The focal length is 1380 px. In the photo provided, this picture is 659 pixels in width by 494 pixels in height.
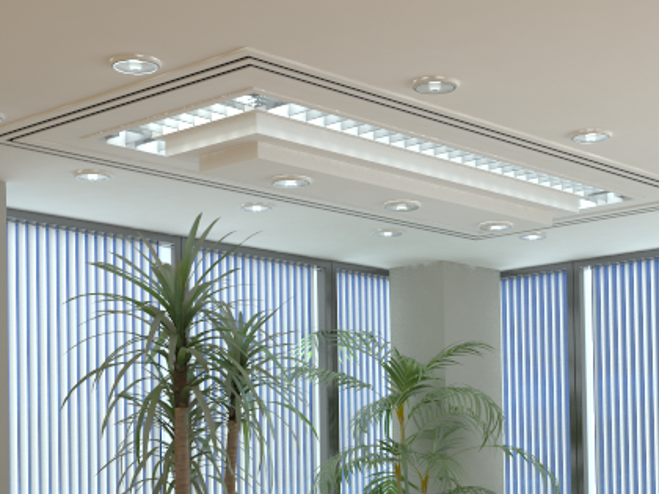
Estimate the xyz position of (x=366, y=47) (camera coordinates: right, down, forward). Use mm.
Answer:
(164, -850, 6178)

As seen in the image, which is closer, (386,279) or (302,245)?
(302,245)

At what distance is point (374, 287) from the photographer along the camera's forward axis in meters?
12.2

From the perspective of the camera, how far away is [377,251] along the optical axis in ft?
37.0

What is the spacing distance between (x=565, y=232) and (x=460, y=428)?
6.79 feet

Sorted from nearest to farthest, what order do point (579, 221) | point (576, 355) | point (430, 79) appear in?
point (430, 79) → point (579, 221) → point (576, 355)

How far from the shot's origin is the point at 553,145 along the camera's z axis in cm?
782

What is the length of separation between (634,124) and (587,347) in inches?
179

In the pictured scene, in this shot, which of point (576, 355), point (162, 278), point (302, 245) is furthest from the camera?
point (576, 355)

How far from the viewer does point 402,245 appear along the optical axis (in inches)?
433

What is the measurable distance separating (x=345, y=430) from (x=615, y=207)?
332 centimetres

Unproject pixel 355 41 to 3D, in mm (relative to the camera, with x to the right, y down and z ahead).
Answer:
(115, -864, 6094)

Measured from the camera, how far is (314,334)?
456 inches

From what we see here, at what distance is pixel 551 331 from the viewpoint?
39.5 ft

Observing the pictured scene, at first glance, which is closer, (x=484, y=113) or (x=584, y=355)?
(x=484, y=113)

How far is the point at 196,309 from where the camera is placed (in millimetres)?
4495

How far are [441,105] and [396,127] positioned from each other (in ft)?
1.50

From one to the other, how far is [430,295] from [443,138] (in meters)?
4.15

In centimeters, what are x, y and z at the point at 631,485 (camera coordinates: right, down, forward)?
(251, 196, 1124)

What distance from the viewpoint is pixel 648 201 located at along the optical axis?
9414mm

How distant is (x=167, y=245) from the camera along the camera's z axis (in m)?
10.5

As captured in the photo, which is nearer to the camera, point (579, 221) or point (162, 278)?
point (162, 278)

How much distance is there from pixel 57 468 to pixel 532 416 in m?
4.42
